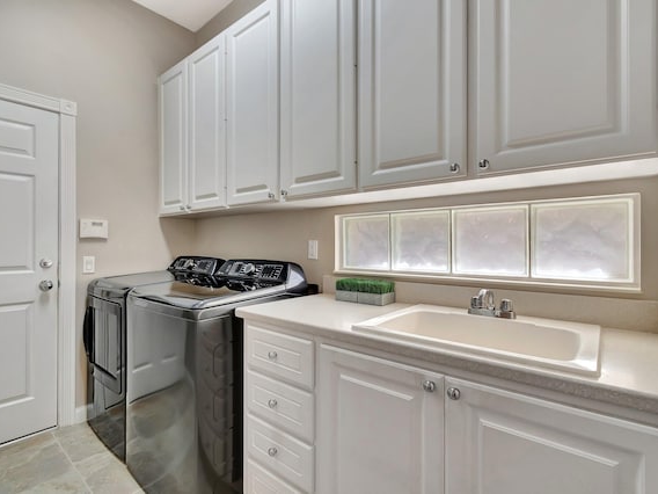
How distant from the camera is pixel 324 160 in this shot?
1530mm

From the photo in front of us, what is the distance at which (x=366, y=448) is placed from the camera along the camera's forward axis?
1.07m

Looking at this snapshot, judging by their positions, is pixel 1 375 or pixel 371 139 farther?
pixel 1 375

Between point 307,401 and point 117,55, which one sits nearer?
point 307,401

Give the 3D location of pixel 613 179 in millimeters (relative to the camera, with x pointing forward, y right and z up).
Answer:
(1175, 983, 234)

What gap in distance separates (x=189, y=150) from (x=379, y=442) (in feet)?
7.00

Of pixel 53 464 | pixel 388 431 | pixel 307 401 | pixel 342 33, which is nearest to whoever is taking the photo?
pixel 388 431

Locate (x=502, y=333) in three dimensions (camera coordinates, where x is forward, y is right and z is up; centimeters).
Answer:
(126, 65, -32)

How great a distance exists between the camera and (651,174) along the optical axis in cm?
111

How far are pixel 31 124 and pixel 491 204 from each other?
2.71 m

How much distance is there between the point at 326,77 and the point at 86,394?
103 inches

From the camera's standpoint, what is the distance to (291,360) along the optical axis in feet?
4.18

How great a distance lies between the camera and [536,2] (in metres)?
1.01

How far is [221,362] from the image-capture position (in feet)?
4.76

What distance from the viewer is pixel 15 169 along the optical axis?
6.62 feet

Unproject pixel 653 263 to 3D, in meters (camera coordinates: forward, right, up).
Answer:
(1.14, 1.08, -0.06)

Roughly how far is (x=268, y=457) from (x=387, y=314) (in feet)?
2.45

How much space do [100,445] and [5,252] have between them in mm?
1318

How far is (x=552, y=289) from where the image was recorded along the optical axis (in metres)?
1.30

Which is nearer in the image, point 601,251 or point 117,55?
point 601,251

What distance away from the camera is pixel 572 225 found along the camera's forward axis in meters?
1.30

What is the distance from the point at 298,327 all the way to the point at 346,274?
2.36 feet

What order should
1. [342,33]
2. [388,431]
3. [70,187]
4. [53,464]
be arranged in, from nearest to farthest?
[388,431] < [342,33] < [53,464] < [70,187]
